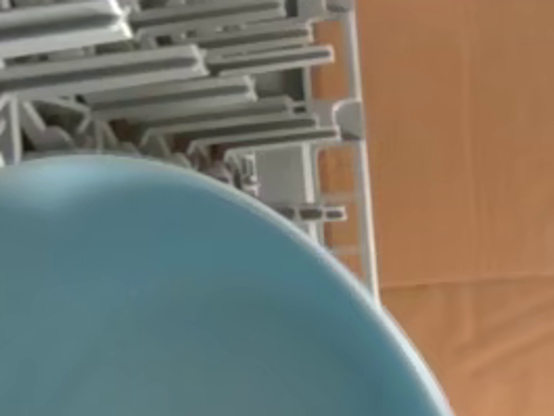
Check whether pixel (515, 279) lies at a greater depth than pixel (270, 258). yes
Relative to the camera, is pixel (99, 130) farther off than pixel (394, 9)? no
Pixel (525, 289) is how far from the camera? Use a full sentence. Relative to the camera, pixel (525, 289) sits at a depth of 28.2 inches.
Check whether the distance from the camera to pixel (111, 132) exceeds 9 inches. yes
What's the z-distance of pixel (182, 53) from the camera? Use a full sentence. The depth of pixel (182, 53) is 10.2 inches.
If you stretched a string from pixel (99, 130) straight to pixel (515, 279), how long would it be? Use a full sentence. The Euclidean distance from pixel (99, 130) to pixel (515, 279) measures 20.8 inches.
